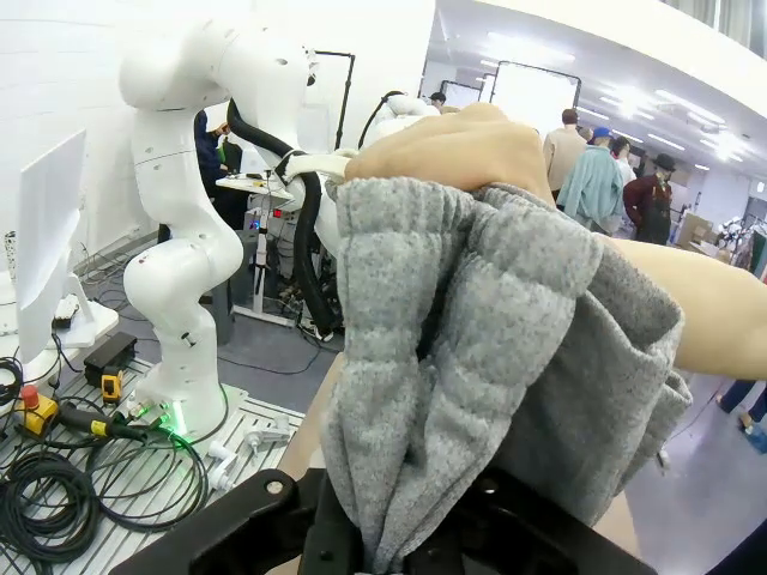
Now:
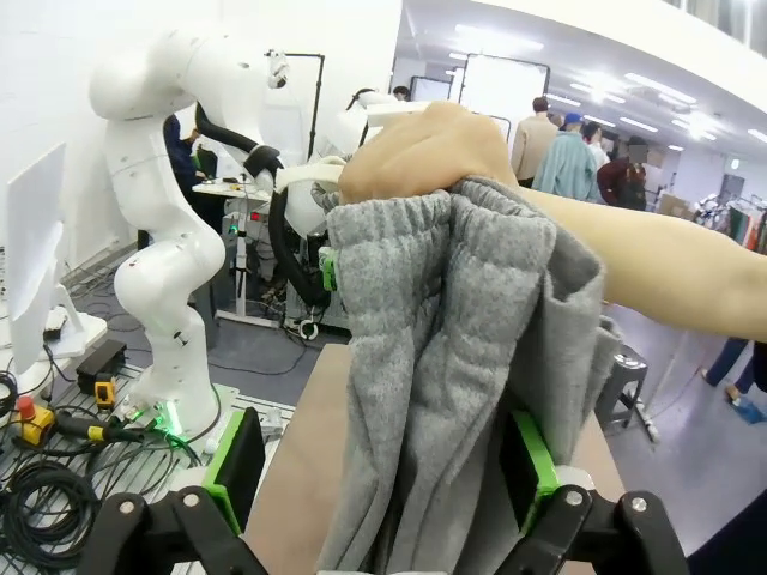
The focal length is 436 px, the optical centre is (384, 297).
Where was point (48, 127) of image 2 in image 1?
[73, 112]
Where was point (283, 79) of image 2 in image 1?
[312, 77]
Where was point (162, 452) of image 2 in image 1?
[165, 451]
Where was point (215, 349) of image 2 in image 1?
[229, 344]
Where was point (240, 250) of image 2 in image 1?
[260, 247]
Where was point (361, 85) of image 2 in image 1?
[390, 87]
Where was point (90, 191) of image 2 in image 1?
[113, 178]
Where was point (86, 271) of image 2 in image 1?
[105, 257]
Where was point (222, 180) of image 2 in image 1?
[246, 175]
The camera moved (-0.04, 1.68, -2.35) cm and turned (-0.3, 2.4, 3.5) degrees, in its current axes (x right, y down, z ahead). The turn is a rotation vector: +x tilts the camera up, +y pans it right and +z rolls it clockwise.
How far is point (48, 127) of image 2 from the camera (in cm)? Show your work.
Match in image 1: (73, 112)
Lens distortion: too large to triangulate
Estimated depth ≈ 204.5 cm
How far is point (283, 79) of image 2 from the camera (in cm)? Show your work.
Match in image 1: (312, 77)
Lens distortion: too large to triangulate
Estimated depth ≈ 224.3 cm
